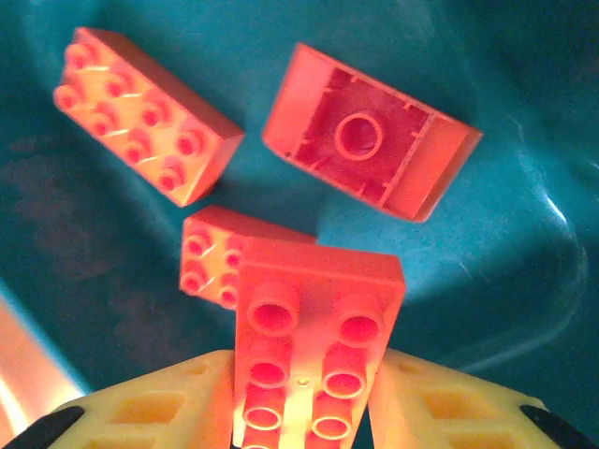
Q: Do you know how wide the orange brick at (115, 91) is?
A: About 36 mm
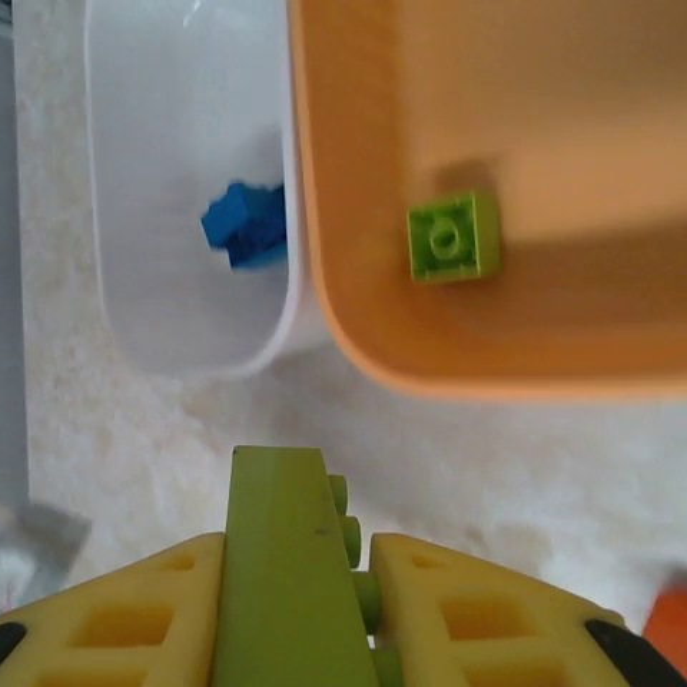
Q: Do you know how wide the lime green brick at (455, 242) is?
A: About 35 mm
